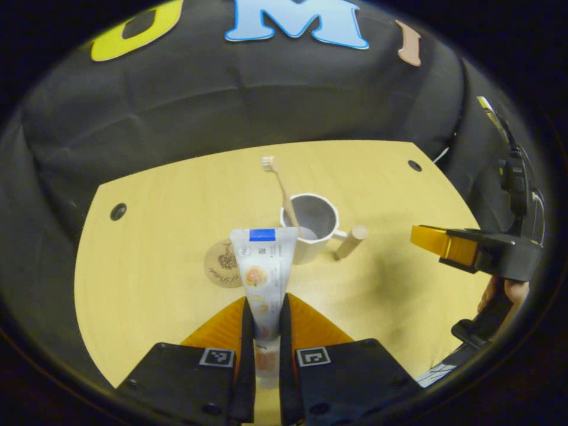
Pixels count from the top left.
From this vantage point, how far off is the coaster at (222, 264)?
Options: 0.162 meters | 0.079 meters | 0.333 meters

0.333 meters

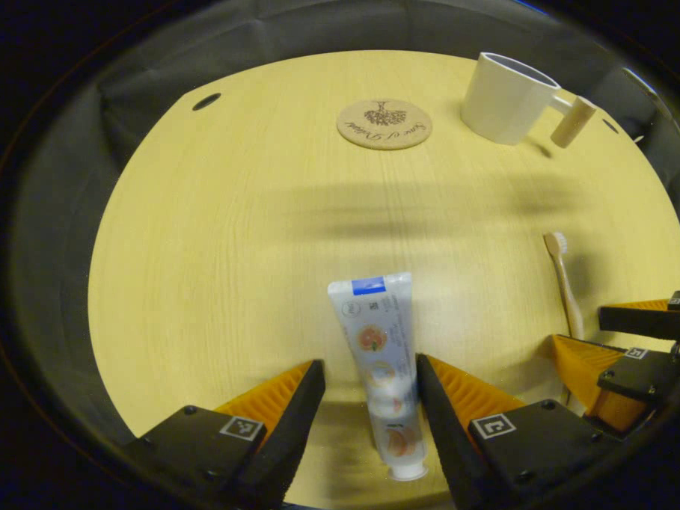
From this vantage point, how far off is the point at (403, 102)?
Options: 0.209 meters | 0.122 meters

0.209 meters

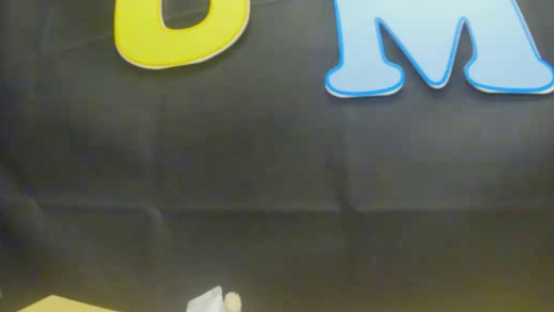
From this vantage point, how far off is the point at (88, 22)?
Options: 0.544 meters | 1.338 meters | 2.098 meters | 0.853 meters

0.544 meters

